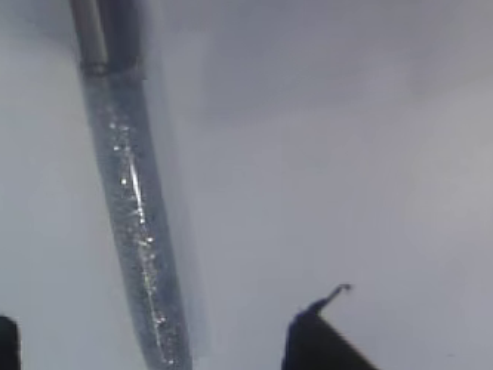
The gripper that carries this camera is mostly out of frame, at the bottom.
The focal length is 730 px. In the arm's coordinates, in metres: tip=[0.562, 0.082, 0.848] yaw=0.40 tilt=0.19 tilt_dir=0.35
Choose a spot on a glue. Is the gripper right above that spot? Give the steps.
Glue: pixel (131, 213)
Spot straight below the gripper: (93, 184)
Error right in the image ~ 0.008 m
Error up in the image ~ -0.006 m
Image right, in the arm's axes = (cos(yaw), sin(yaw)) = (cos(0.40), sin(0.40)) = (0.921, 0.389)
Image up, in the arm's axes = (-sin(yaw), cos(yaw)) = (-0.389, 0.921)
Move = error right * image right + error up * image up = 0.008 * (0.921, 0.389) + (-0.006) * (-0.389, 0.921) = (0.010, -0.002) m
New position = tip + move = (0.562, 0.082) + (0.010, -0.002) = (0.572, 0.080) m
Distance to move = sqrt(0.010**2 + (-0.002)**2) = 0.010 m
Lined up (within 0.02 m)? 0.010 < 0.02, so yes
